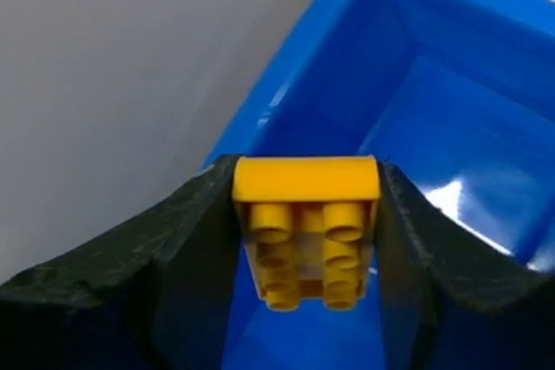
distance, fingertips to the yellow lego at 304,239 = 19 mm
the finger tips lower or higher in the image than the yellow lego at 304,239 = higher
